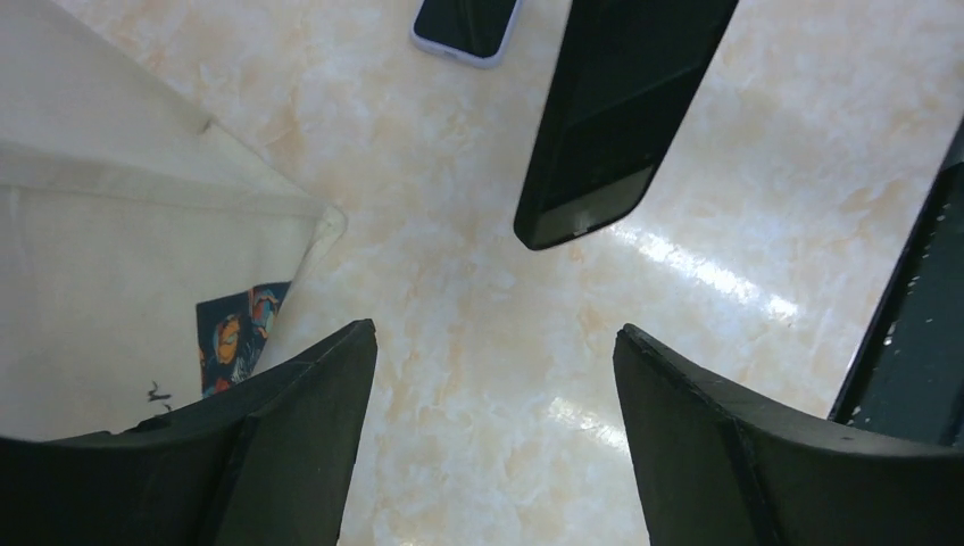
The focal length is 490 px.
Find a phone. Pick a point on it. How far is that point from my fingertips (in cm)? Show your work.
Where the fingertips would meet: pixel (489, 337), depth ≈ 14.9 cm
Phone: pixel (459, 27), depth ≈ 38.1 cm
Ahead = object depth - fingertip depth = 38.1 - 14.9 = 23.2 cm
Right of the fingertips ≈ -2.3 cm
Down from the fingertips ≈ -21.0 cm
Distance = sqrt(ahead^2 + right^2 + down^2) = sqrt(23.2^2 + (-2.3)^2 + (-21.0)^2) = 31.4 cm
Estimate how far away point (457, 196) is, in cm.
37.2
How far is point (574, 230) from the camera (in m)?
0.21
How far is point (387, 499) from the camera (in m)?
0.34
